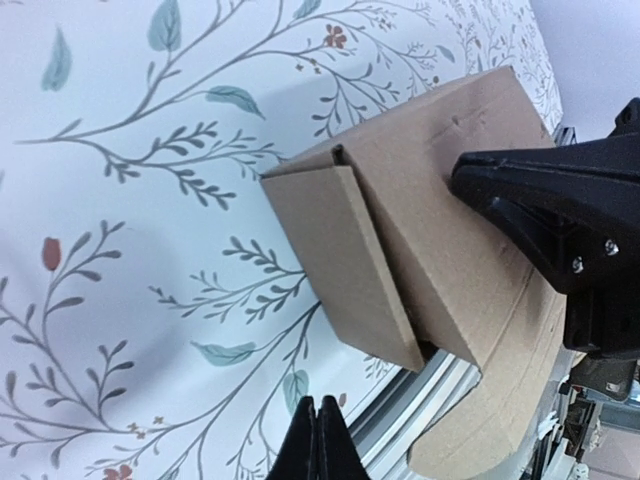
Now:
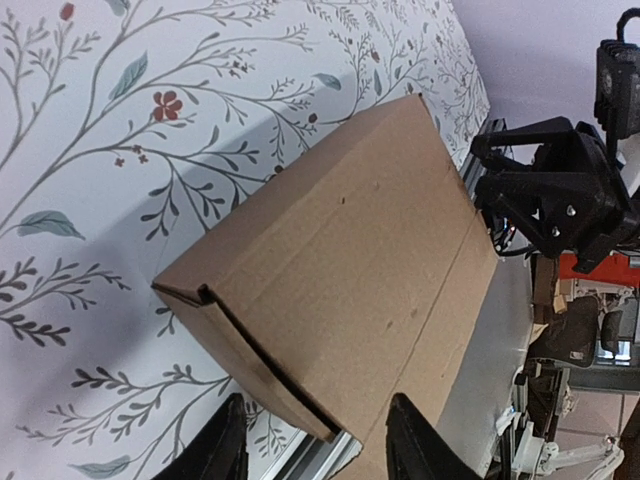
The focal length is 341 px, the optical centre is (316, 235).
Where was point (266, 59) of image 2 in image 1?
[404, 23]
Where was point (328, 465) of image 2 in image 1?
[413, 407]
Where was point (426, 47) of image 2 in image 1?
[514, 46]
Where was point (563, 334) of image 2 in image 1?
[601, 366]
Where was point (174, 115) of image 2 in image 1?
[341, 45]
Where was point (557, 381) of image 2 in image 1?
[588, 413]
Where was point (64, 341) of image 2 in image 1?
[227, 206]
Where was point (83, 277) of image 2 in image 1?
[258, 151]
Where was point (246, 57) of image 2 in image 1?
[390, 17]
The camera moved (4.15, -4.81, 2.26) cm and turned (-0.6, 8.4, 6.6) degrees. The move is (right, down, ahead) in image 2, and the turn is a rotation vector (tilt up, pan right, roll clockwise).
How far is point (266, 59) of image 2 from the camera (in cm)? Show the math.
In image 1: (404, 23)
Lens distortion: too large to triangulate
Depth by eye ≈ 17.5 cm
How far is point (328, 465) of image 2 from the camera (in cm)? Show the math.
In image 1: (413, 407)
Lens distortion: too large to triangulate
Depth by eye ≈ 20.1 cm
